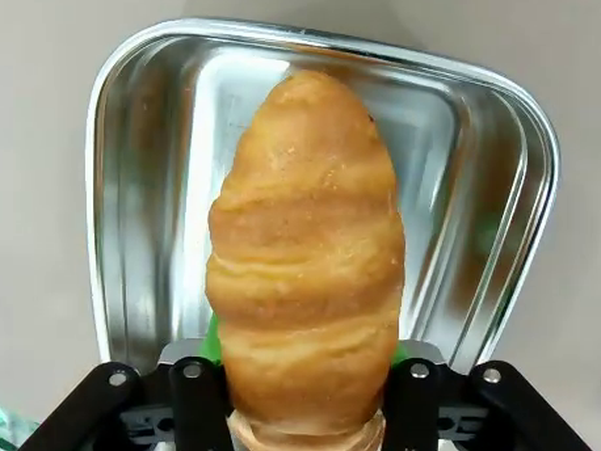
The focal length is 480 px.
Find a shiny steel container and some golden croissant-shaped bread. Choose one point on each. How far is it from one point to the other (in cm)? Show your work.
Shiny steel container: pixel (180, 89), depth ≈ 15.8 cm
Golden croissant-shaped bread: pixel (305, 264), depth ≈ 9.5 cm
Gap in the image plane ≈ 6.2 cm
Depth gap = 15.8 − 9.5 = 6.3 cm
Total distance = √(gap in the image plane² + depth gap²) = √(6.2² + 6.3²) = 8.8 cm
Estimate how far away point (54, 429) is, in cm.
7.5
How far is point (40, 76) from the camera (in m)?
0.173
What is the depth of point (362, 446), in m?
0.105
